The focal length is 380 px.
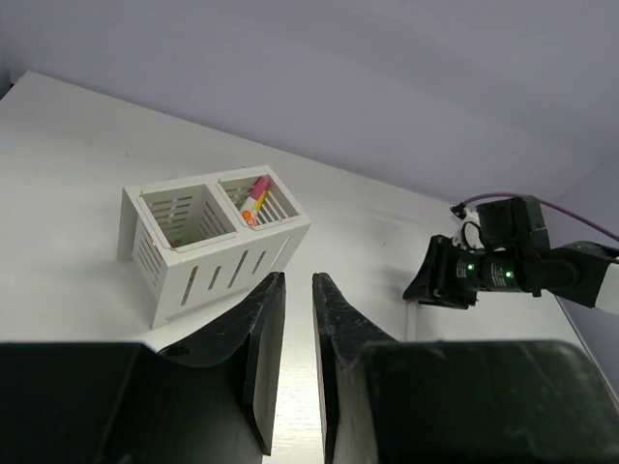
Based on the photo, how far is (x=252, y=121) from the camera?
2.418ft

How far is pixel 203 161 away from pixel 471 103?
0.533 metres

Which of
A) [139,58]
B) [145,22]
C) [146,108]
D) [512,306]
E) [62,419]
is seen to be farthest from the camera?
[512,306]

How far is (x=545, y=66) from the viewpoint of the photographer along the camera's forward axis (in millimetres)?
703

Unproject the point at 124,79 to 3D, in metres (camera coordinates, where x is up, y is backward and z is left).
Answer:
(0.274, -0.651, 0.327)

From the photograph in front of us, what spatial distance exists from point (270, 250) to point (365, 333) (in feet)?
1.251

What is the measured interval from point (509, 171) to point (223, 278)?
0.761 meters

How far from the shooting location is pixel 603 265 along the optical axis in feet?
1.310

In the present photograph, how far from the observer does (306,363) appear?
48.4 cm

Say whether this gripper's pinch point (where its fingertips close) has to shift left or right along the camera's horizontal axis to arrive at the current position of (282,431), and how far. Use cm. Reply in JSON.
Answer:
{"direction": "left", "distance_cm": 2.6}

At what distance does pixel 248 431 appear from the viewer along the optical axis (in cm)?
7.5

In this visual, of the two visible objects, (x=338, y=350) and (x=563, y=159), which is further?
(x=563, y=159)

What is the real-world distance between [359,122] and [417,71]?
141 millimetres

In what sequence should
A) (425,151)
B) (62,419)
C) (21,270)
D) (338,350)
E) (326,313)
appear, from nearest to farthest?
(62,419)
(338,350)
(326,313)
(21,270)
(425,151)

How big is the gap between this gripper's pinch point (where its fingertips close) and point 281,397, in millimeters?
342

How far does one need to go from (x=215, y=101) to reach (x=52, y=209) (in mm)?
345

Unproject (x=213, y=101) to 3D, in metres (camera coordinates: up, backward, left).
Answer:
(0.253, -0.698, 0.183)

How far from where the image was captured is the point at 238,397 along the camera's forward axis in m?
0.067

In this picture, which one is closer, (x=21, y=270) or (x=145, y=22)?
(x=21, y=270)

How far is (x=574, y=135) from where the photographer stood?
0.831 metres

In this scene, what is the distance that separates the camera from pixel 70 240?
0.458m

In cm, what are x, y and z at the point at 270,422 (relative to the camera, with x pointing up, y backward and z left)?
(-5.3, -10.8, 1.2)

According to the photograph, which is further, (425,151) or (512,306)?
(425,151)

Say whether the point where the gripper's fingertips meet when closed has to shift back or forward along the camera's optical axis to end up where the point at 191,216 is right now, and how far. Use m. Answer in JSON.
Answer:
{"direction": "forward", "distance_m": 0.319}

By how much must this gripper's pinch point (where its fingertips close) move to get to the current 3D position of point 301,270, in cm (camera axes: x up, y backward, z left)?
(-3.4, -43.3, 1.1)

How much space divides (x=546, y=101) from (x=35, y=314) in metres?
0.923

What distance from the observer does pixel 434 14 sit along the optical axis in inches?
24.29
